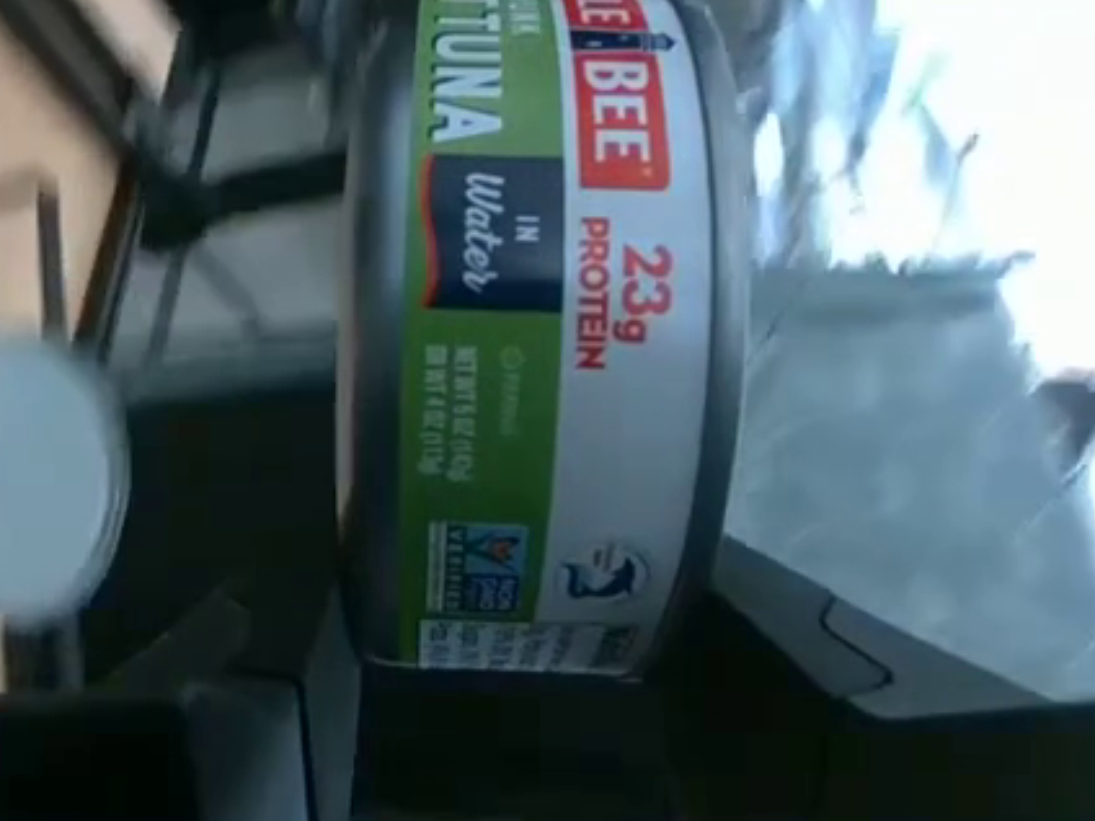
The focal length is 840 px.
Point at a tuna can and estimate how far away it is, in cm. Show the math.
Pixel: (551, 187)
Edges: (346, 319), (745, 340)
Size in pixels = √((745 − 346)² + (340 − 319)²) = 400 px
True size ≈ 3.5 cm
Depth = focal length × true size ÷ size in pixels = 840 × 3.5 ÷ 400 = 7.3 cm
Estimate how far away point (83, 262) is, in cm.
61.6
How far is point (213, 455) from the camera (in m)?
1.527
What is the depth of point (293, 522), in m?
1.433
